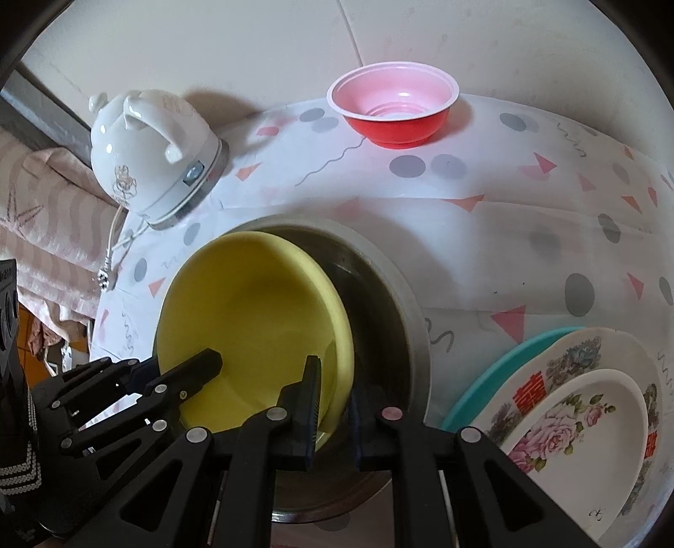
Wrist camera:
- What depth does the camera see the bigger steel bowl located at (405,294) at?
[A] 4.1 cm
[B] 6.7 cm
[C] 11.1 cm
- [C]
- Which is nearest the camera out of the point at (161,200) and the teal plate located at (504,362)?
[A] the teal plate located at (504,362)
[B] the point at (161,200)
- [A]
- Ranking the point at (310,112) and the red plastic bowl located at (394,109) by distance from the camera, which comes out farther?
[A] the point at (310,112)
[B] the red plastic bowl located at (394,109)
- [A]
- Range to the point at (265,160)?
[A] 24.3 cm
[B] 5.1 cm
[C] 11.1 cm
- [A]
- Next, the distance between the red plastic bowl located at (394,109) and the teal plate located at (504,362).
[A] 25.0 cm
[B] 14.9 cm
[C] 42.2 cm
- [A]
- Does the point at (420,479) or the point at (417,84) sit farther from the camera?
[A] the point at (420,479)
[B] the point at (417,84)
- [B]
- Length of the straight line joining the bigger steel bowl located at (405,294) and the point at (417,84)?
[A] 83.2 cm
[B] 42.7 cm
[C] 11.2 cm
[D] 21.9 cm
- [D]
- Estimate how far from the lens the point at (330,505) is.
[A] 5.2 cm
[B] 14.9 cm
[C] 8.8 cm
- [C]
